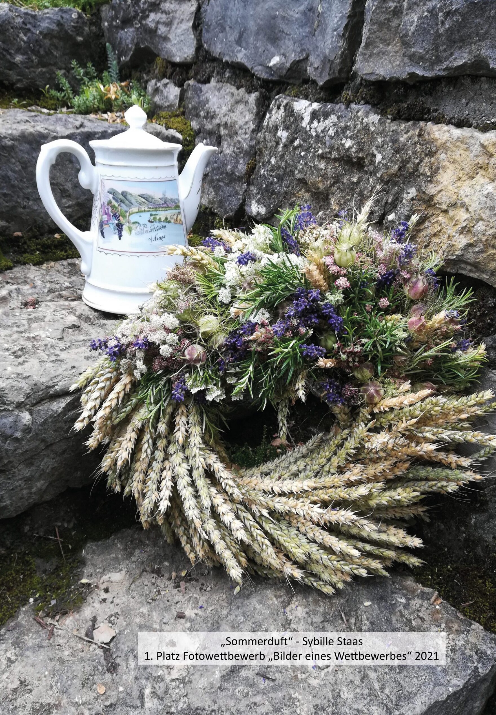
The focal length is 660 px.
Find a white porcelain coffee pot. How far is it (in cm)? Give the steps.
Position in the image: (128, 209)
Endpoints: (113, 312), (142, 109)
Size in pixels = sqrt((142 - 113)**2 + (312 - 109)**2) = 205 px
True size ~ 24.7 cm
Depth = focal length * true size / size in pixels = 660 * 24.7 / 205 = 79.5 cm
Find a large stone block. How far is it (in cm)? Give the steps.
Position in the image: (227, 134)
Endpoints: (220, 83), (230, 214)
Size in pixels = sqrt((230 - 220)**2 + (214 - 83)**2) = 131 px
True size ~ 18.3 cm
Depth = focal length * true size / size in pixels = 660 * 18.3 / 131 = 92.2 cm
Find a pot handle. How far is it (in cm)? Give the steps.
Position in the image: (51, 203)
Endpoints: (56, 140), (85, 275)
Size in pixels = sqrt((85 - 56)**2 + (275 - 140)**2) = 138 px
True size ~ 16.4 cm
Depth = focal length * true size / size in pixels = 660 * 16.4 / 138 = 78.4 cm
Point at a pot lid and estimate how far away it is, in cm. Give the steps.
Position in the image: (134, 136)
Endpoints: (90, 141), (180, 144)
Size in pixels = sqrt((180 - 90)**2 + (144 - 141)**2) = 90 px
True size ~ 10.6 cm
Depth = focal length * true size / size in pixels = 660 * 10.6 / 90 = 77.7 cm
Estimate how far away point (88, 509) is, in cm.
78.6
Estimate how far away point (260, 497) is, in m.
0.663
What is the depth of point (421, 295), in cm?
66.8
